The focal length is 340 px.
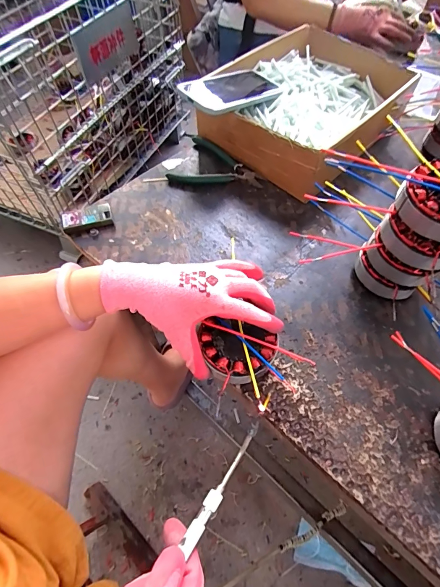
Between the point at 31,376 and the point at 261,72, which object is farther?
the point at 261,72

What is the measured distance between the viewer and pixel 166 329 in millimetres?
338

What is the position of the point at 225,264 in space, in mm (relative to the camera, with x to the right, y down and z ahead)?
(7, -32, 381)

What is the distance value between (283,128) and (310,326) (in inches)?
12.18

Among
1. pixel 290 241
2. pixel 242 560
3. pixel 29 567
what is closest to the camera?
pixel 29 567

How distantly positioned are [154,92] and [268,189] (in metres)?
0.947

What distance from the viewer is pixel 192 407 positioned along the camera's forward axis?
0.902m

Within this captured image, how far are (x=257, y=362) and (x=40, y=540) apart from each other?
31.2 cm

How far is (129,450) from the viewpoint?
2.776 feet

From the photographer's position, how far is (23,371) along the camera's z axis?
0.363 meters

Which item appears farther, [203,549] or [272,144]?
[203,549]

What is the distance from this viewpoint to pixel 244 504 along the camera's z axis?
779mm

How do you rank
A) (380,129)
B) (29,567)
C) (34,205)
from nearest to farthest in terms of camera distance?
(29,567)
(380,129)
(34,205)

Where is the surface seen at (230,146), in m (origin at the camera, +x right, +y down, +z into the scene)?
(0.019, -0.241, 0.562)

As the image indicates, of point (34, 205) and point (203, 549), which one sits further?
point (34, 205)

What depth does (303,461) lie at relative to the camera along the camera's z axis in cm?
81.8

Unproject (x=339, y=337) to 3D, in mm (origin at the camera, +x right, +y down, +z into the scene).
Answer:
(146, 54, 402)

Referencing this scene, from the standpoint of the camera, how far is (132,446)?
0.853 metres

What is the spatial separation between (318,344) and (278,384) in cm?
7.2

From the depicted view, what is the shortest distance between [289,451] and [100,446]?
18.88 inches

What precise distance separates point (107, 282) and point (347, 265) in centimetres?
31.4

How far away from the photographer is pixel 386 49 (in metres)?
0.754

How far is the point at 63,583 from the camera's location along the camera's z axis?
38.1 cm
